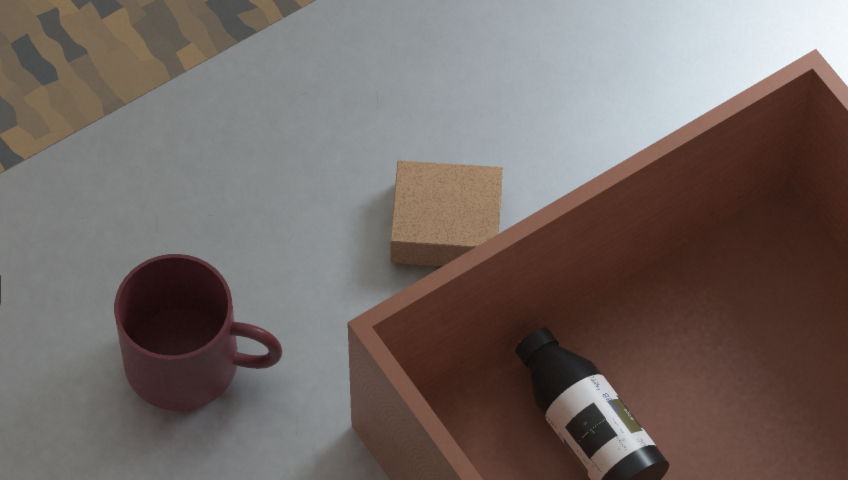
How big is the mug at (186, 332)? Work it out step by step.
Real size ≈ 11.4 cm
Endpoints: (144, 261), (221, 392)
Size in the image = √((221 − 144)² + (392 − 261)²) = 152 px
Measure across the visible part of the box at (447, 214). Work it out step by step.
Real size ≈ 7.9 cm
Endpoints: (393, 211), (499, 218)
Size in the image = √((499 − 393)² + (218 − 211)²) = 106 px
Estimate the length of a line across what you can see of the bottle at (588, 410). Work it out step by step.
Real size ≈ 5.1 cm
Endpoints: (557, 434), (614, 392)
Size in the image = √((614 − 557)² + (434 − 392)²) = 71 px
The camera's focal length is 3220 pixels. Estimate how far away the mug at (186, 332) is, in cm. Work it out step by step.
Depth = focal length × real size ÷ size in the image = 3220 × 11.4 ÷ 152 = 241.5 cm
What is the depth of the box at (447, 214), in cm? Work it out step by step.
Depth = focal length × real size ÷ size in the image = 3220 × 7.9 ÷ 106 = 240.0 cm
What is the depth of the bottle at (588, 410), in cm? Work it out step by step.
Depth = focal length × real size ÷ size in the image = 3220 × 5.1 ÷ 71 = 231.3 cm
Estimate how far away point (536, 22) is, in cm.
252.3
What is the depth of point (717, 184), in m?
2.374
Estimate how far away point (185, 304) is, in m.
2.393
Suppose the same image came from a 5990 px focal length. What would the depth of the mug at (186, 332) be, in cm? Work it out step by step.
Depth = focal length × real size ÷ size in the image = 5990 × 11.4 ÷ 152 = 449.2 cm
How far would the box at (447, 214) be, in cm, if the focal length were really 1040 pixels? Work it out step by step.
Depth = focal length × real size ÷ size in the image = 1040 × 7.9 ÷ 106 = 77.5 cm
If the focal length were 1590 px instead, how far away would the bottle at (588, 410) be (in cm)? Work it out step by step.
Depth = focal length × real size ÷ size in the image = 1590 × 5.1 ÷ 71 = 114.2 cm
